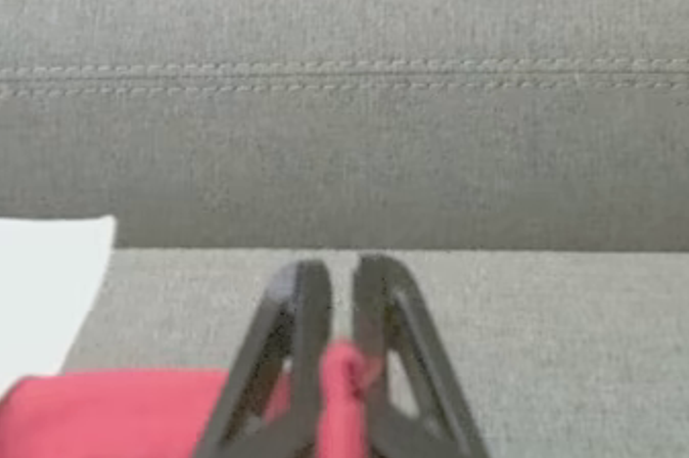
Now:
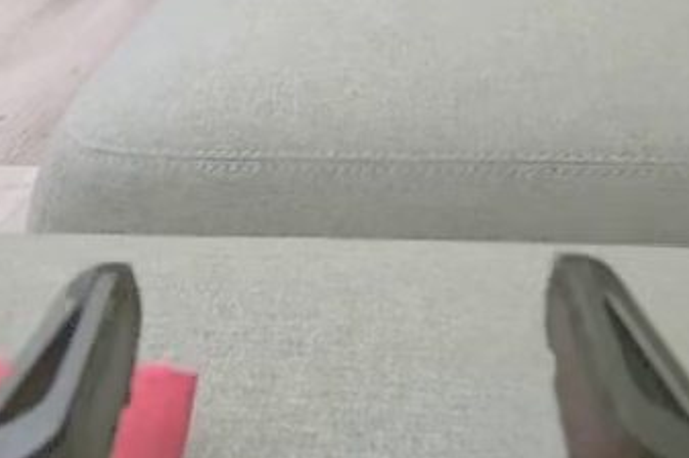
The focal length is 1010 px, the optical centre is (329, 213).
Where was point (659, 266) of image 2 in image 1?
[506, 356]
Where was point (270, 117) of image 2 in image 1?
[22, 14]
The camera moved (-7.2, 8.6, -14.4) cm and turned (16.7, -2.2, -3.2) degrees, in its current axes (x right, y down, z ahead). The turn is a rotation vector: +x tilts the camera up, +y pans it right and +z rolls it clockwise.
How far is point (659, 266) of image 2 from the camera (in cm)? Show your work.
Match in image 1: (506, 356)
Lens distortion: small
Corrected for the turn = (506, 356) rotated by (-16.7, 2.2, 3.2) degrees = (547, 694)
Disparity in y = 694 − 266 = 428 px
Pixels from centre = 694 − 213 = 481 px
Depth = (focal length × move down − pixels from centre × move ahead) / disparity = (1010 × 8.6 − 481 × (-14.4)) / 428 = (8686 − (-6926.4)) / 428 = 15612.4 / 428 = 36.5 cm
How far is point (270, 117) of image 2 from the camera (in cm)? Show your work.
Match in image 1: (22, 14)
Lens distortion: small
Corrected for the turn = (22, 14) rotated by (-16.7, 2.2, 3.2) degrees = (72, 296)
Disparity in x = 72 − 270 = -198 px
Pixels from centre = 72 − 329 = -257 px
Depth = (focal length × move right − pixels from centre × move ahead) / disparity = (1010 × (-7.2) − (-257) × (-14.4)) / (-198) = (-7272 − 3700.8) / (-198) = -10972.8 / (-198) = 55.4 cm
